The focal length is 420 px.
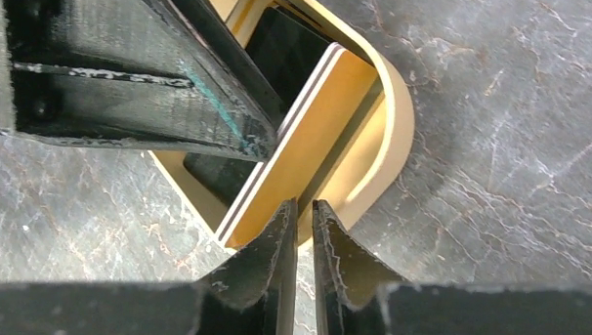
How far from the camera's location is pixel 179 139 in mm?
144

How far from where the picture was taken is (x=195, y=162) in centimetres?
20.3

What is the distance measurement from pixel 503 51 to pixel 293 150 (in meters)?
0.095

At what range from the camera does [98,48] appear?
13.0cm

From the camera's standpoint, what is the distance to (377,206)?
19.0 centimetres

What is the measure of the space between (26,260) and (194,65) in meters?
0.277

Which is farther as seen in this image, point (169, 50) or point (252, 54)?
point (252, 54)

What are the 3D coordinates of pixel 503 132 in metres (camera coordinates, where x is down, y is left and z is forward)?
(-0.014, -0.083, 0.166)

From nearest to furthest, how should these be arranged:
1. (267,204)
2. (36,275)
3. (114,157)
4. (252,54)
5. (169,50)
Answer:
1. (169,50)
2. (267,204)
3. (252,54)
4. (114,157)
5. (36,275)

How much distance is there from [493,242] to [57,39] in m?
0.171

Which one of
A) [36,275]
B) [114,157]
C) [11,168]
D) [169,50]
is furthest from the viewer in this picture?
[11,168]

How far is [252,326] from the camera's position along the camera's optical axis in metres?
0.047

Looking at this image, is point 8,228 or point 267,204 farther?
point 8,228

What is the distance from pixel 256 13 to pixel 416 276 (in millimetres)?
138

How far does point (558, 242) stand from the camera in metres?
0.155

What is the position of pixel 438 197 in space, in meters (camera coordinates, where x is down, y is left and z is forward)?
(0.013, -0.061, 0.178)

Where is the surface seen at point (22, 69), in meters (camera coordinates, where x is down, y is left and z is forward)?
(-0.028, 0.077, 0.120)

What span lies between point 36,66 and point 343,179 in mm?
110

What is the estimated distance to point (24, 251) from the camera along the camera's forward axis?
0.325m

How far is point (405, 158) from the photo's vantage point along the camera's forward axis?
17.4 cm

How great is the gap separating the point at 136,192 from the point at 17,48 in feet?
0.519

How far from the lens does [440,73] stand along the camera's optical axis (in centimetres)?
17.8
